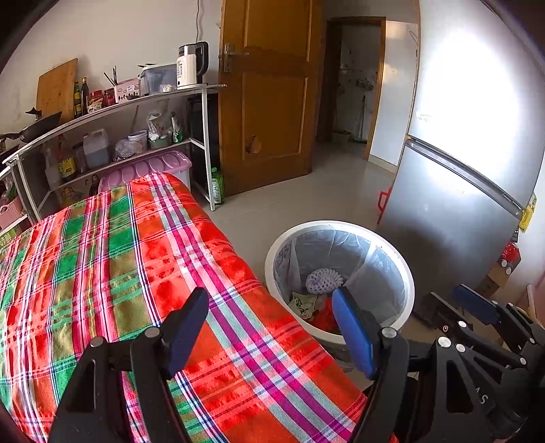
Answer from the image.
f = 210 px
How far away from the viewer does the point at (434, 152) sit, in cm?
45.2
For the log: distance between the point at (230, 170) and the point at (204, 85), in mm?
577
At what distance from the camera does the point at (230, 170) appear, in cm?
124.4
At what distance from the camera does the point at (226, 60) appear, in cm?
80.2
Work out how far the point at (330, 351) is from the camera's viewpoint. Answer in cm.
22.3
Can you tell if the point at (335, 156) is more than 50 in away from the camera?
yes
